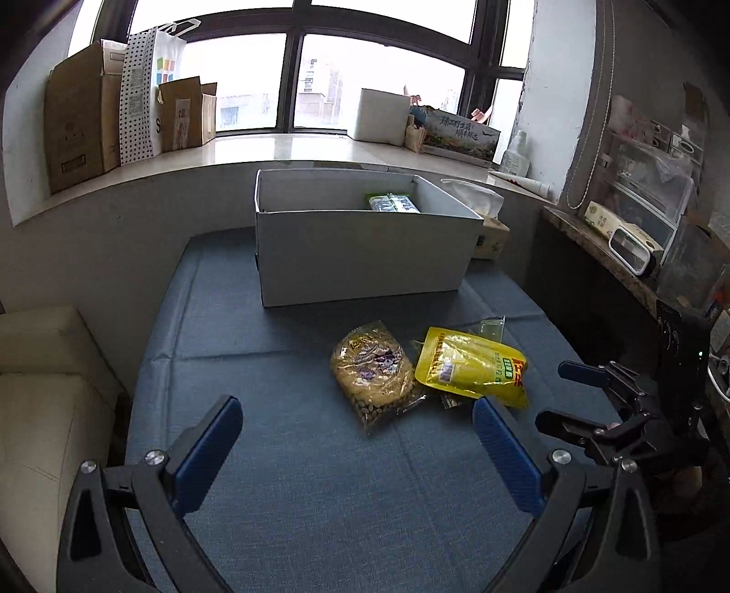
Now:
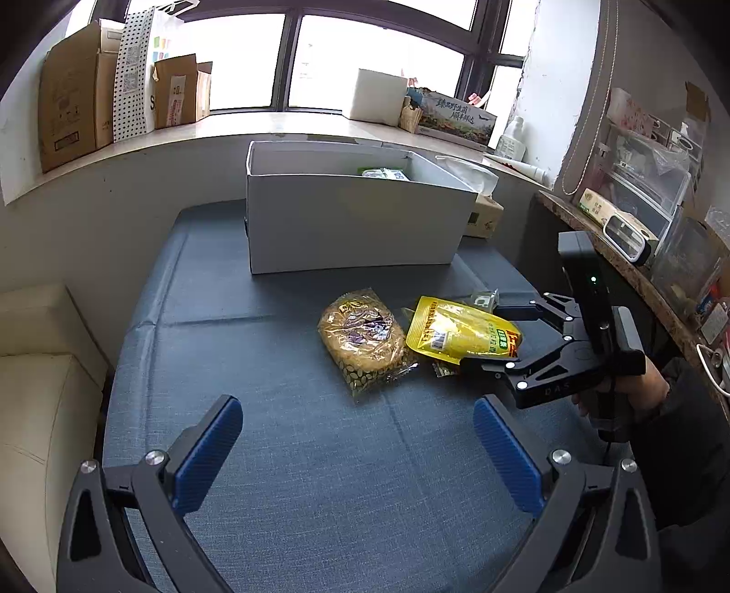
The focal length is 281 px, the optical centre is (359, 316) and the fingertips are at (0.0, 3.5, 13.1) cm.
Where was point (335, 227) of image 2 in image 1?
[345, 261]
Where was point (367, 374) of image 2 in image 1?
[377, 408]
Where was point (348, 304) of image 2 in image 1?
[359, 339]
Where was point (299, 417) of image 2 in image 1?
[314, 449]
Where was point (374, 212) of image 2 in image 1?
[383, 245]
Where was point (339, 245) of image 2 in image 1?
[349, 278]
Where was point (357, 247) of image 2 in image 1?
[367, 279]
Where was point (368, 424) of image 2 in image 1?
[379, 455]
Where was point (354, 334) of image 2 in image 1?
[365, 369]
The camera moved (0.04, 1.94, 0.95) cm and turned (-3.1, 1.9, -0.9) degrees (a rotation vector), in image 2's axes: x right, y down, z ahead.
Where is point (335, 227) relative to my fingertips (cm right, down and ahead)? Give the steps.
Same point in image 1: (345, 261)
Lens distortion: too large to triangulate
Depth ≈ 30.4 cm
Right of the camera ≈ -2.7 cm
Down from the camera ≈ -10.0 cm
From the fingertips = (right, down, depth) − fingertips = (-2.7, -10.0, 30.4) − (0.0, 3.5, 13.1) = (-2.7, -13.5, 17.3) cm
Would the fingertips close on that exact spot? no
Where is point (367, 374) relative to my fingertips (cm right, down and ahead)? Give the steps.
Same point in image 1: (377, 408)
Lens distortion: too large to triangulate
Depth ≈ 22.6 cm
Right of the camera = (x − centre x) × depth / focal length = (367 − 359) × 22.6 / 281 = 0.6 cm
Down from the camera = (y − centre y) × depth / focal length = (374 − 316) × 22.6 / 281 = 4.7 cm
From the fingertips = (right, down, depth) − fingertips = (0.6, 4.7, 22.6) − (0.0, 3.5, 13.1) = (0.6, 1.2, 9.5) cm
Would the fingertips close on that exact spot? no
